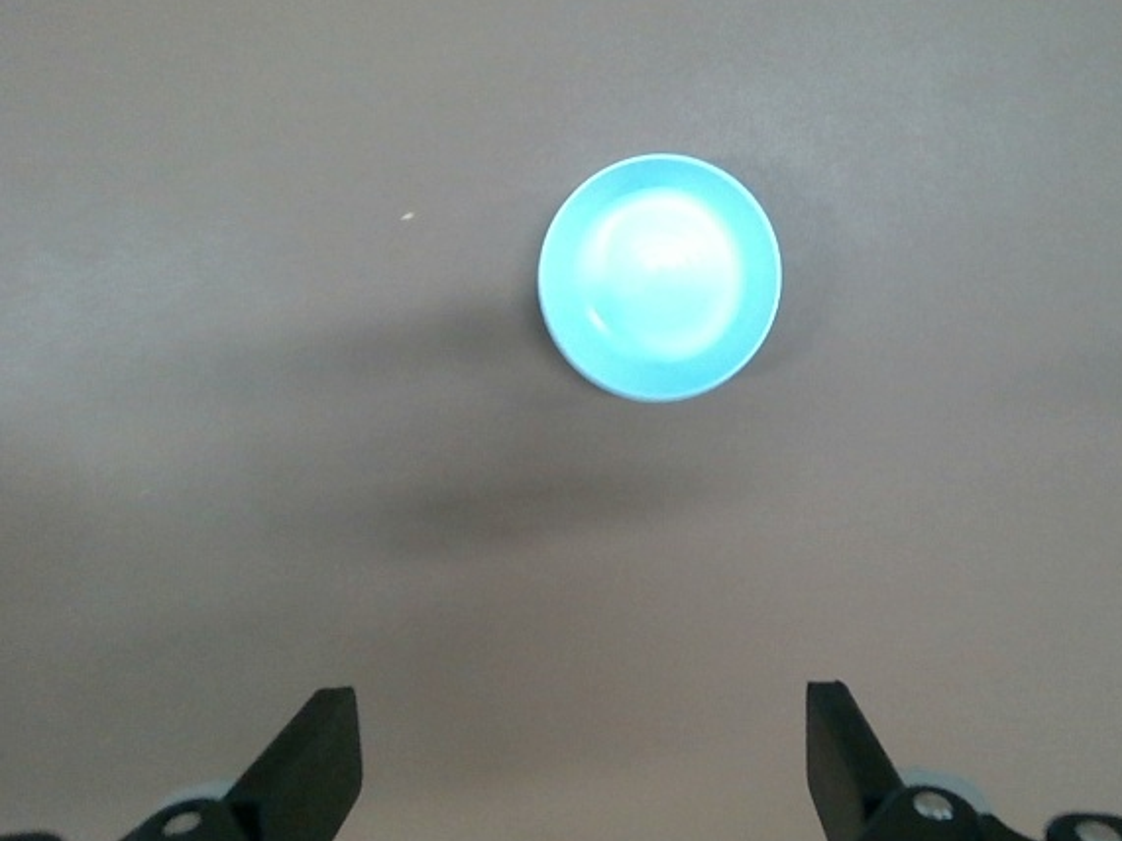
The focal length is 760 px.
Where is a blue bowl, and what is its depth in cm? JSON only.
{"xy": [661, 260], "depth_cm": 41.9}
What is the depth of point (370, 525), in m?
0.45
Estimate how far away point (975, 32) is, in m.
0.39
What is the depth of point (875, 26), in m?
0.39
